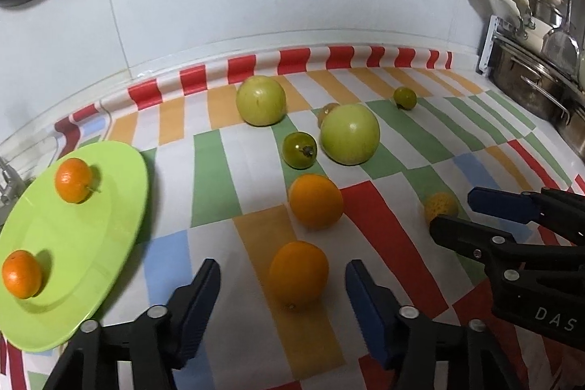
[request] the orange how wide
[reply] 3.0 centimetres
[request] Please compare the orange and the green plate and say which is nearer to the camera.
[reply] the orange
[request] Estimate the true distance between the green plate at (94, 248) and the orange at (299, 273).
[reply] 15.4 centimetres
